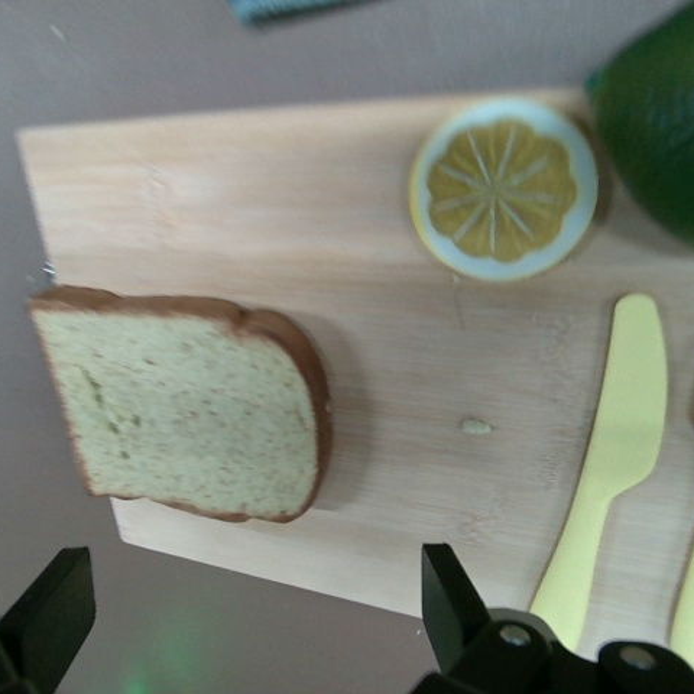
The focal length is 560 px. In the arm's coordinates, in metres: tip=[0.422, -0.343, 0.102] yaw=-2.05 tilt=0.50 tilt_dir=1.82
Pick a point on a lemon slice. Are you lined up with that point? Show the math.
Lemon slice: at (503, 187)
Where the gripper would land: (349, 400)
Offset right in the image ~ 0.051 m
Offset up in the image ~ 0.093 m
Image right, in the arm's axes = (cos(yaw), sin(yaw)) = (cos(-2.05), sin(-2.05)) = (-0.461, -0.887)
Image up, in the arm's axes = (-sin(yaw), cos(yaw)) = (0.887, -0.461)
Move = offset right * image right + offset up * image up = 0.051 * (-0.461, -0.887) + 0.093 * (0.887, -0.461) = (0.059, -0.088) m
Goal = tip + move = (0.422, -0.343) + (0.059, -0.088) = (0.481, -0.431) m
Distance to move = sqrt(0.059**2 + (-0.088)**2) = 0.106 m
Lined up (within 0.02 m)? 0.106 >= 0.02, so no
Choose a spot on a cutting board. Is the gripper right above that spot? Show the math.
Cutting board: at (409, 477)
Where the gripper would land: (349, 400)
Offset right in the image ~ 0.029 m
Offset up in the image ~ -0.034 m
Image right, in the arm's axes = (cos(yaw), sin(yaw)) = (cos(-2.05), sin(-2.05)) = (-0.461, -0.887)
Image up, in the arm's axes = (-sin(yaw), cos(yaw)) = (0.887, -0.461)
Move = offset right * image right + offset up * image up = 0.029 * (-0.461, -0.887) + (-0.034) * (0.887, -0.461) = (-0.044, -0.010) m
Goal = tip + move = (0.422, -0.343) + (-0.044, -0.010) = (0.378, -0.353) m
Distance to move = sqrt((-0.044)**2 + (-0.010)**2) = 0.045 m
Lined up (within 0.02 m)? 0.045 >= 0.02, so no
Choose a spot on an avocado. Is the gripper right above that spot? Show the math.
Avocado: at (683, 130)
Where the gripper would land: (349, 400)
Offset right in the image ~ 0.086 m
Offset up in the image ~ 0.114 m
Image right, in the arm's axes = (cos(yaw), sin(yaw)) = (cos(-2.05), sin(-2.05)) = (-0.461, -0.887)
Image up, in the arm's axes = (-sin(yaw), cos(yaw)) = (0.887, -0.461)
Move = offset right * image right + offset up * image up = 0.086 * (-0.461, -0.887) + 0.114 * (0.887, -0.461) = (0.061, -0.129) m
Goal = tip + move = (0.422, -0.343) + (0.061, -0.129) = (0.483, -0.472) m
Distance to move = sqrt(0.061**2 + (-0.129)**2) = 0.143 m
Lined up (within 0.02 m)? 0.143 >= 0.02, so no
